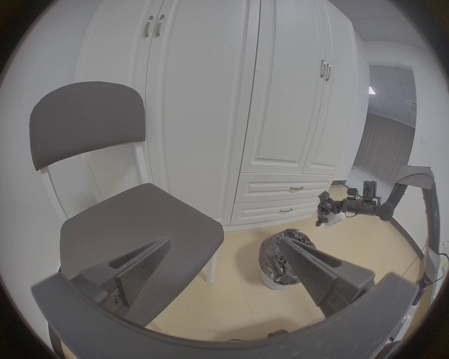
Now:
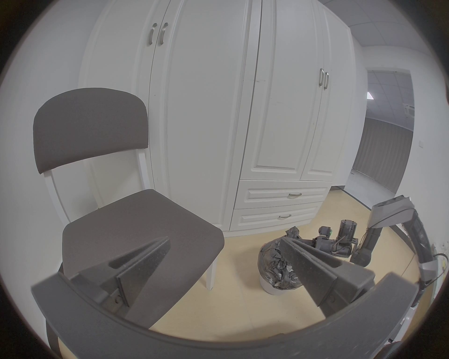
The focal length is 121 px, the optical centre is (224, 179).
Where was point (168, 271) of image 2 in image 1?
[166, 267]
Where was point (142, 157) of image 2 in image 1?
[140, 150]
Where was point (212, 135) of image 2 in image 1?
[211, 127]
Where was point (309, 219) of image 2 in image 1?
[311, 213]
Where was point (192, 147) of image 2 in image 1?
[190, 139]
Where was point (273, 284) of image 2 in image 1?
[275, 279]
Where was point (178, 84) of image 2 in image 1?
[175, 75]
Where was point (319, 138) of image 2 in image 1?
[321, 130]
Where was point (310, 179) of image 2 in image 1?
[312, 172]
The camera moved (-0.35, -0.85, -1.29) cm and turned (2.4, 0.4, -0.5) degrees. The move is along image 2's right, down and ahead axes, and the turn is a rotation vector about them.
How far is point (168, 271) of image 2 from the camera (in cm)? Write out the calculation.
In image 1: (166, 267)
Lens distortion: too large to triangulate
Estimated depth ≈ 18.4 cm
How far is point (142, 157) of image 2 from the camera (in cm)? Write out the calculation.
In image 1: (140, 150)
Lens distortion: too large to triangulate
Estimated depth ≈ 40.2 cm
